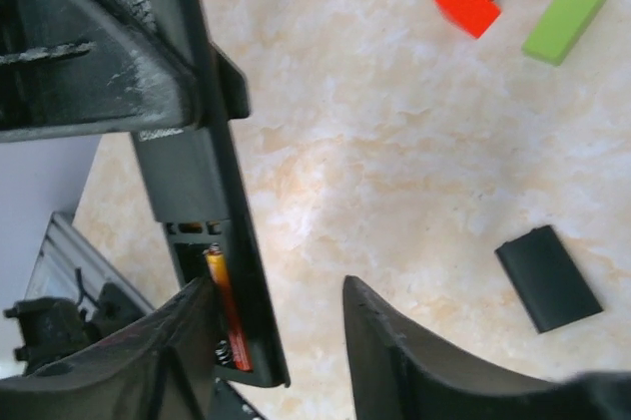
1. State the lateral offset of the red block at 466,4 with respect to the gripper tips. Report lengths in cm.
13.6 to the right
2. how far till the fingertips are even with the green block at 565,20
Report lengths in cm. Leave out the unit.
20.4
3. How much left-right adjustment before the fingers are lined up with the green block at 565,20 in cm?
18.7 to the right
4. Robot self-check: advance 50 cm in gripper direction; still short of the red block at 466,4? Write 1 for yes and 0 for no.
0
